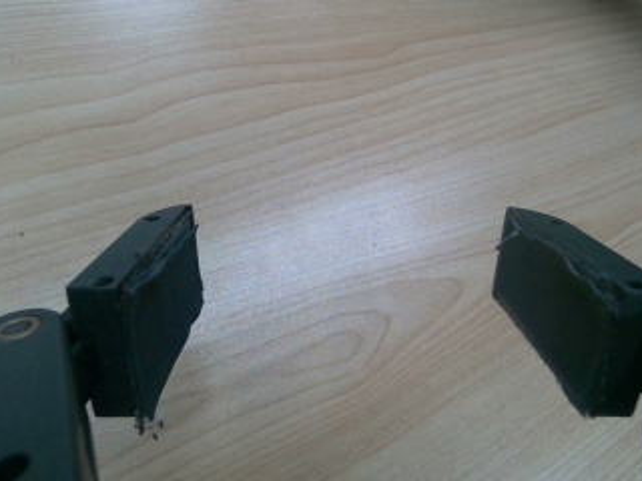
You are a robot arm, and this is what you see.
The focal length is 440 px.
distance from camera to the spot at (454, 439) - 5.7 inches
the spot at (41, 263) distance from viewpoint - 5.3 inches
the spot at (566, 273) camera range - 3.2 inches
farther object (the spot at (618, 139) | the spot at (438, 329)) - The spot at (618, 139)
camera-to-spot at (315, 431) distance - 5.3 inches
distance from camera to the spot at (269, 421) - 5.2 inches
line length the spot at (566, 273) to the spot at (618, 139) - 8.8 inches
